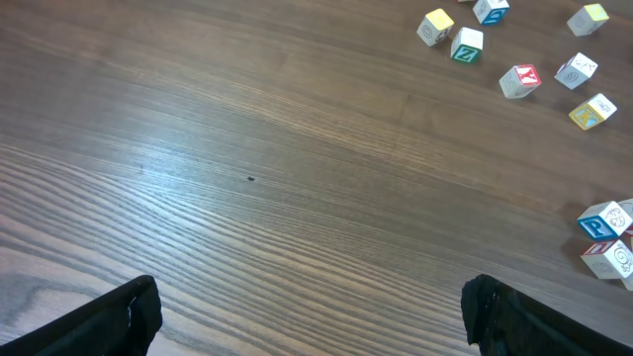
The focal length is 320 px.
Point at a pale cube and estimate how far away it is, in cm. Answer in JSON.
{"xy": [607, 257], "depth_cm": 33.3}
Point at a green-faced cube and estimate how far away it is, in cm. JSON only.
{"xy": [467, 47], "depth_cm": 41.9}
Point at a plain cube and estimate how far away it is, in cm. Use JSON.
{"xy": [577, 70], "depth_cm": 42.5}
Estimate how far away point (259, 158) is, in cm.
36.0
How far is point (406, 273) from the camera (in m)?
0.34
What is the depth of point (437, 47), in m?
0.45
